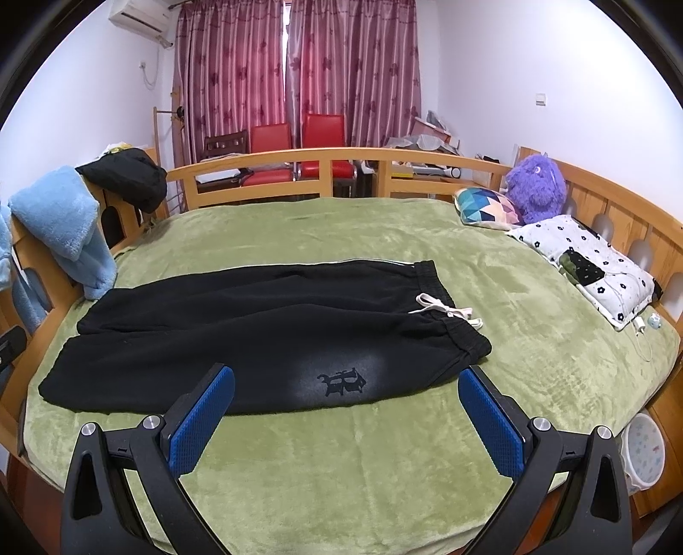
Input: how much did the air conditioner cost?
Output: can't tell from a photo
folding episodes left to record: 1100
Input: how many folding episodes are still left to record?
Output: There are 1100 folding episodes left to record.
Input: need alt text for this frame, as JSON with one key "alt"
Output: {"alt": "Wrist-camera view of a bedroom with clothing laid out on a bed and two gripper fingers in the foreground"}
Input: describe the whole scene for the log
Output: A gripper with blue pads faces a wooden-framed bed with a green cover, where black drawstring pants are laid out flat. Pillows and a fuzzy purple item sit on the right, and a light blue fabric item hangs over the frame on the left. Behind the bed are red chairs and closed pinkish curtains.
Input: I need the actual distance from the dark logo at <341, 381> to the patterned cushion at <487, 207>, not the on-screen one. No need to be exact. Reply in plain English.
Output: The distance separating the dark logo at <341, 381> and the patterned cushion at <487, 207> is roughly 1009 mm.
